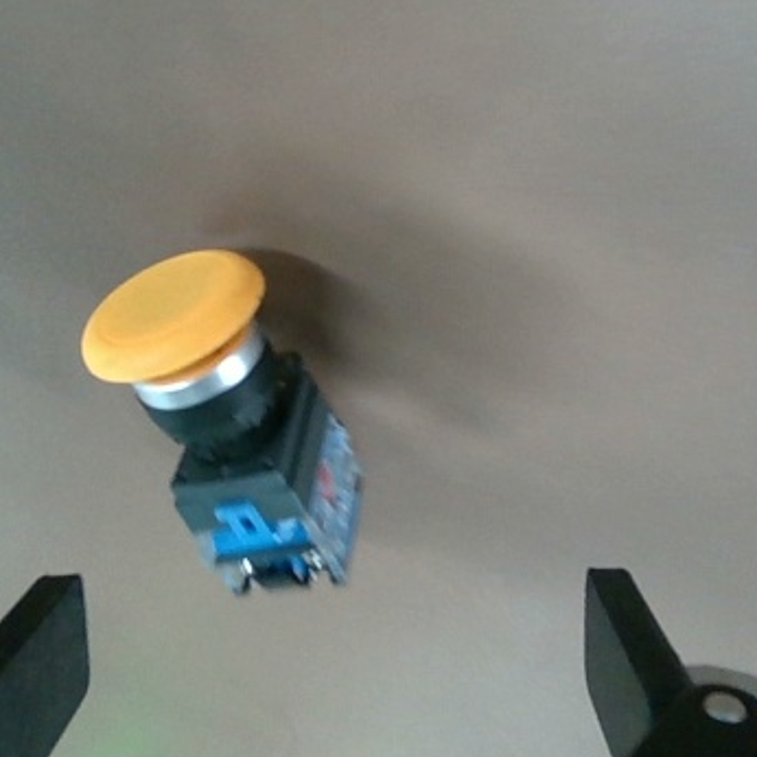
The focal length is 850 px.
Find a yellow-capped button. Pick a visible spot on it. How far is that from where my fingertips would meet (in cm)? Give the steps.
Where the fingertips would meet: at (341, 590), depth ≈ 16.4 cm
Yellow-capped button: at (171, 320), depth ≈ 16.7 cm
Ahead = object depth − fingertip depth = 16.7 − 16.4 = 0.3 cm
Right of the fingertips ≈ -3.4 cm
Down from the fingertips ≈ -5.2 cm
Straight-line distance = √(ahead² + right² + down²) = √(0.3² + (-3.4)² + (-5.2)²) = 6.2 cm
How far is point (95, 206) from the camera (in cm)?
19.2
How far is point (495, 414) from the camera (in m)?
0.207
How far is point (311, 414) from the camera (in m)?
0.199
